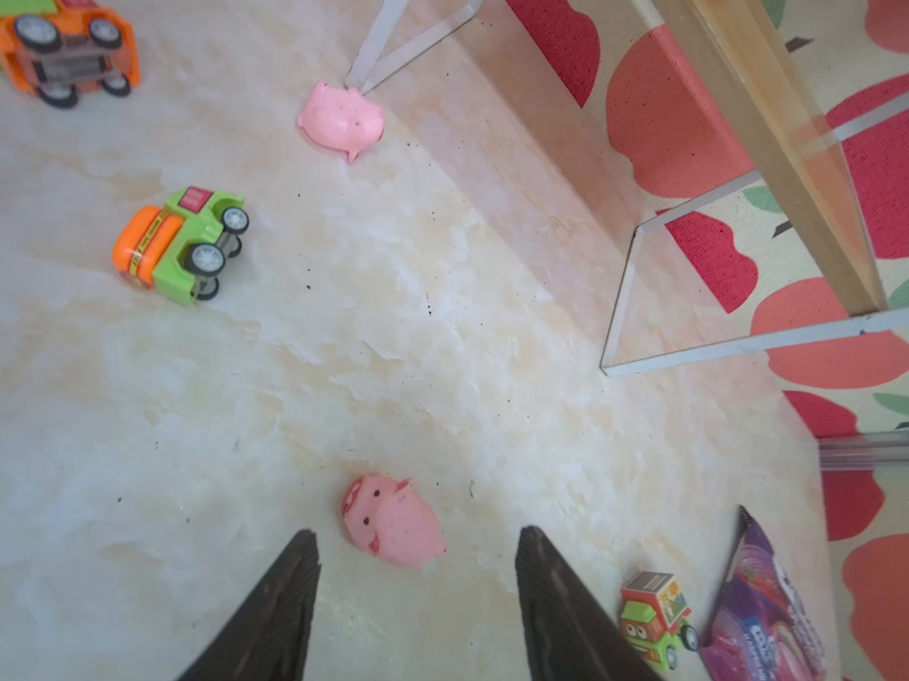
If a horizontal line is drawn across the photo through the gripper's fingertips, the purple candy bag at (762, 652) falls below it.
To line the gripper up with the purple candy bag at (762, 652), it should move 0.265 m right and 0.251 m down.
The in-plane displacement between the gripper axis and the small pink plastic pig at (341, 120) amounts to 0.040 m left and 0.087 m up.
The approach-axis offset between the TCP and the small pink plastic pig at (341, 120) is 0.183 m.
